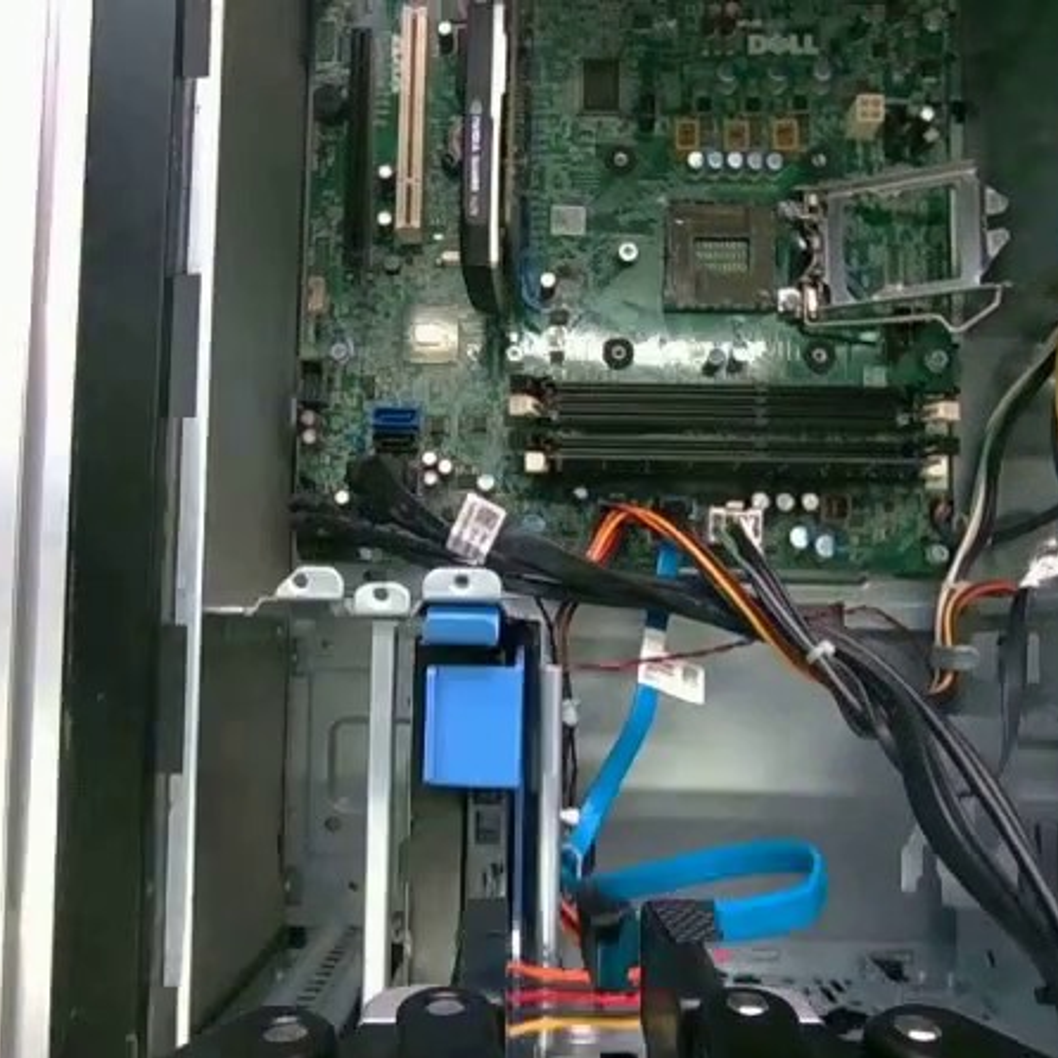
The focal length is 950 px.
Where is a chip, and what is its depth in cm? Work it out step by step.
Location: (722, 247)
Edge pixels: (667, 256), (774, 256)
Size in the image = 774 − 667 = 107 px
Real size ≈ 4.0 cm
Depth = focal length × real size ÷ size in the image = 950 × 4.0 ÷ 107 = 35.5 cm
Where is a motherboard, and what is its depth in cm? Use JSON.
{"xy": [648, 250], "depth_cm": 35.4}
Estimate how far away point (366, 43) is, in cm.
35.9
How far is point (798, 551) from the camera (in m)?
0.346
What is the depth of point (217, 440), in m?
0.238
